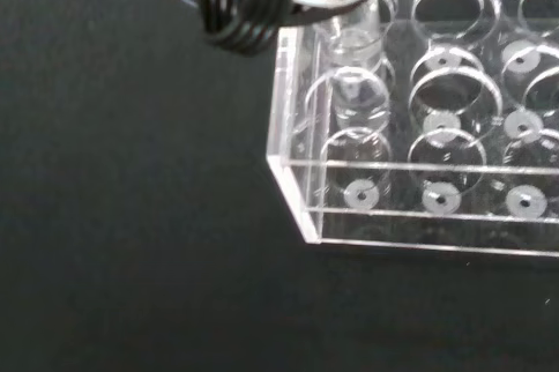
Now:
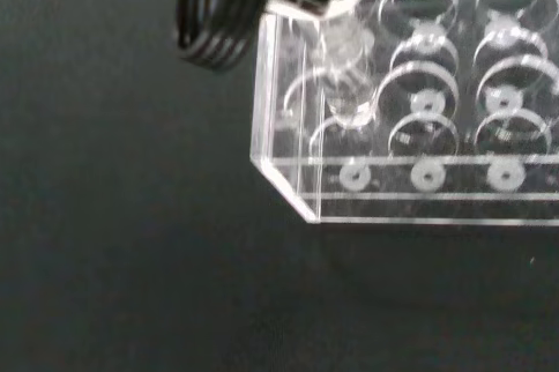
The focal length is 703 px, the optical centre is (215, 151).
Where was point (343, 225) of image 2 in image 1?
[344, 247]
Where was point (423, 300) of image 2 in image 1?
[432, 335]
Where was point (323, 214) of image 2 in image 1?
[324, 234]
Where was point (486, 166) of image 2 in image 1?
[504, 193]
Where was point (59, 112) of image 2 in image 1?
[31, 123]
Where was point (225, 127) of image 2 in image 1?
[216, 143]
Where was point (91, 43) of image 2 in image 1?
[71, 52]
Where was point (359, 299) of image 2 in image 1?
[362, 332]
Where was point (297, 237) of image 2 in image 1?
[293, 263]
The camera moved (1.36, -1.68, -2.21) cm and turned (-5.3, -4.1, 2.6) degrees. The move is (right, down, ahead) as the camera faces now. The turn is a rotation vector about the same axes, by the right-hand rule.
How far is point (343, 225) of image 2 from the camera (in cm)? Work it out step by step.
Match in image 1: (344, 247)
Lens distortion: small
Corrected for the turn = (344, 247) rotated by (5.3, 4.1, -2.6) degrees = (398, 175)
Disparity in x = 398 - 343 = 55 px
Pixels from centre = 398 - 215 = 183 px
Depth = (focal length × move right - pixels from centre × move ahead) / disparity = (703 × 1.36 - 183 × (-2.21)) / 55 = (956.08 - (-404.43)) / 55 = 1360.51 / 55 = 24.7 cm
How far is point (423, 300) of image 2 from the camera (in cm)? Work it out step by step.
Match in image 1: (432, 335)
Lens distortion: small
Corrected for the turn = (432, 335) rotated by (5.3, 4.1, -2.6) degrees = (490, 260)
Disparity in x = 490 - 423 = 67 px
Pixels from centre = 490 - 215 = 275 px
Depth = (focal length × move right - pixels from centre × move ahead) / disparity = (703 × 1.36 - 275 × (-2.21)) / 67 = (956.08 - (-607.75)) / 67 = 1563.83 / 67 = 23.3 cm
